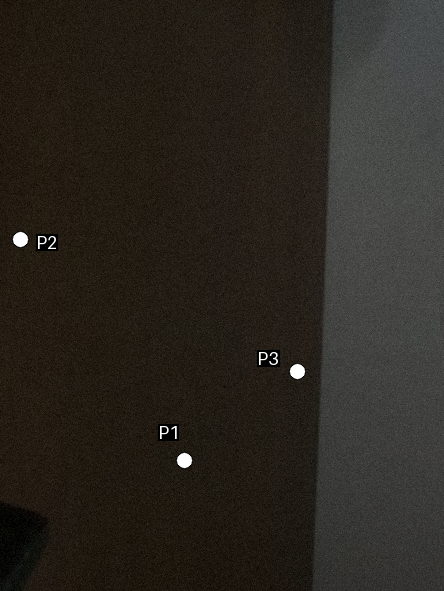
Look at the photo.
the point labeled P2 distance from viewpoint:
0.314m
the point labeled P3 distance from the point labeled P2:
0.342m
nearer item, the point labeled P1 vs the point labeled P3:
the point labeled P1
